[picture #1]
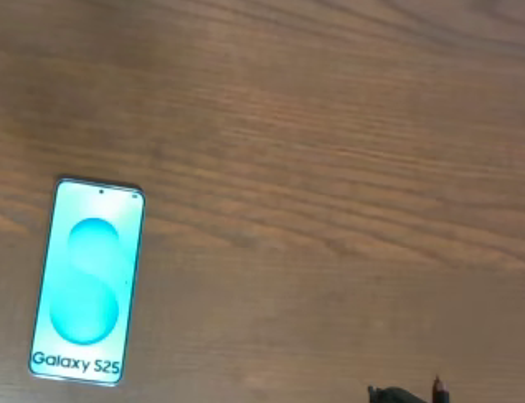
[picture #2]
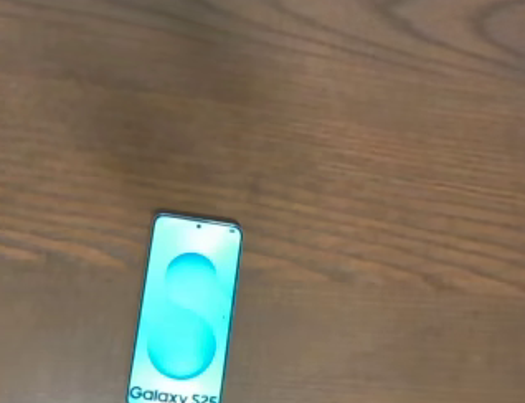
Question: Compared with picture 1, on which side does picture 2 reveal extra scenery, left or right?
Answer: left

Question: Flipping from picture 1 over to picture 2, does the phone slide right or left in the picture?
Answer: right

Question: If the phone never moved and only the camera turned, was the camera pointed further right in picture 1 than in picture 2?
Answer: yes

